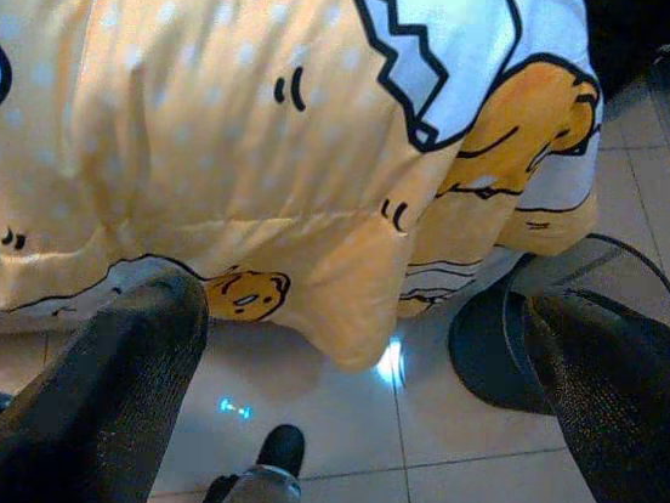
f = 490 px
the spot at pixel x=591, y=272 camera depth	28.7in
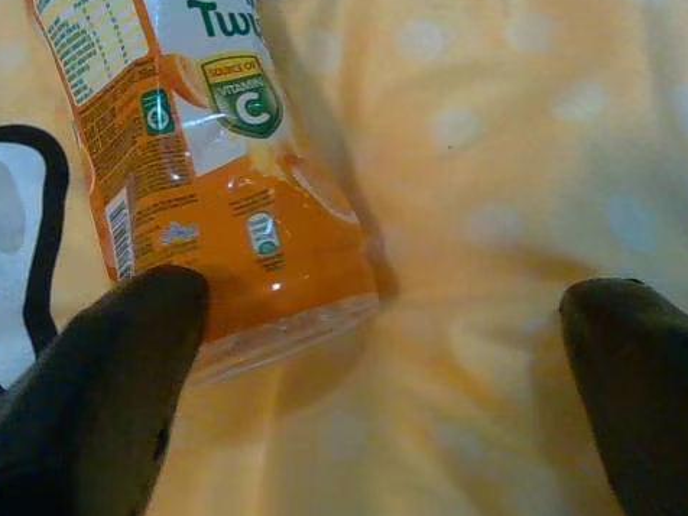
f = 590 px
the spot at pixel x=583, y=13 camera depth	5.1in
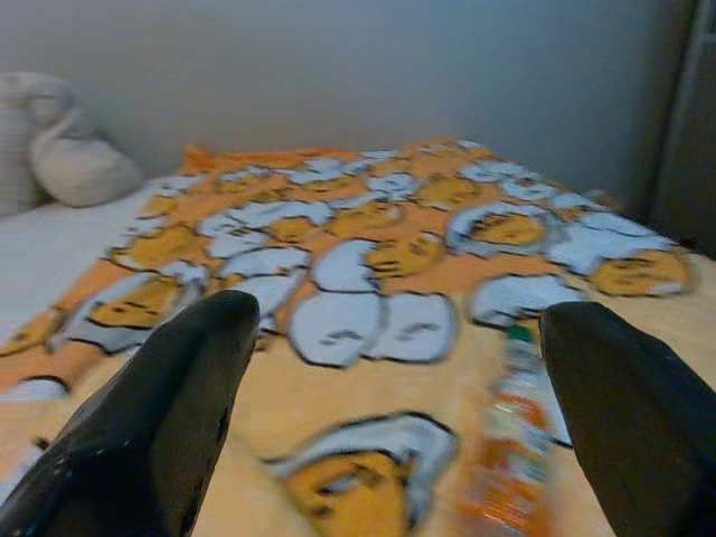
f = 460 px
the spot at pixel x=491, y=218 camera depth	28.5in
